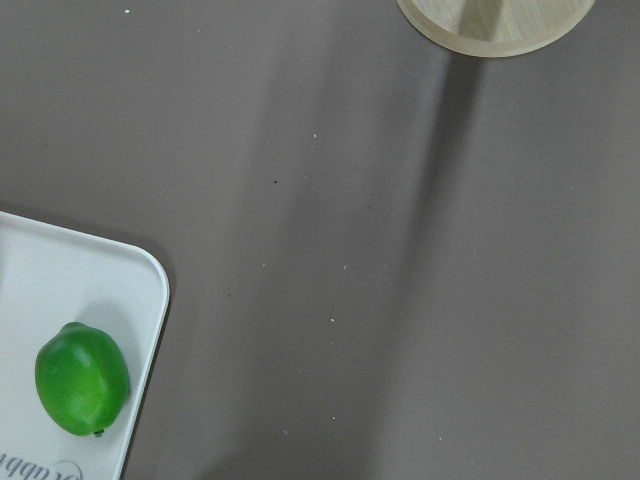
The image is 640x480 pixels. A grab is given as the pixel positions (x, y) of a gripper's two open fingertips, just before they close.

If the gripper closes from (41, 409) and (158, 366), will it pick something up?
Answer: Yes

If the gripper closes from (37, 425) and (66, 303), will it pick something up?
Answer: No

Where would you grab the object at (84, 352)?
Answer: [[56, 426], [134, 323]]

